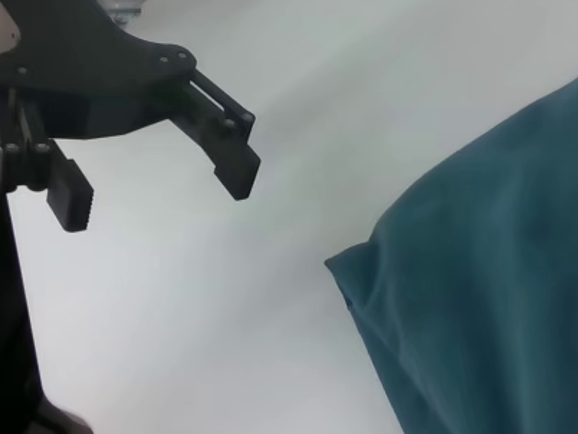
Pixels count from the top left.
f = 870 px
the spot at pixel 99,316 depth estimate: 52.3 cm
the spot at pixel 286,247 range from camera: 47.8 cm
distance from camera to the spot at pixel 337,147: 51.5 cm
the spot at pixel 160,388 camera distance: 45.4 cm
